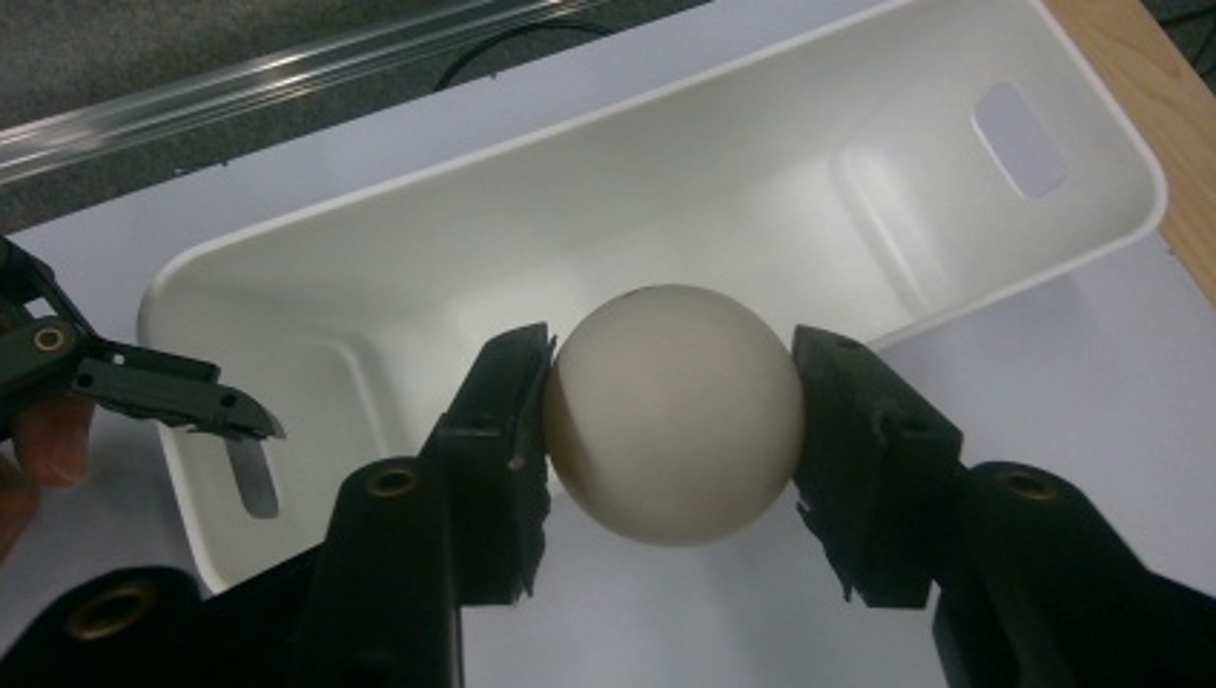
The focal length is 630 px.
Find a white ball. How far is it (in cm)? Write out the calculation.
Pixel: (672, 391)
Endpoints: (546, 415), (801, 415)
Apparent size = 801 − 546 = 255 px
Physical size ≈ 3.7 cm
Depth = focal length × physical size ÷ apparent size = 630 × 3.7 ÷ 255 = 9.1 cm
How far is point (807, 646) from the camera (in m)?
0.232
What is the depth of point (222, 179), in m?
0.278
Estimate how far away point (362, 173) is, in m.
0.281
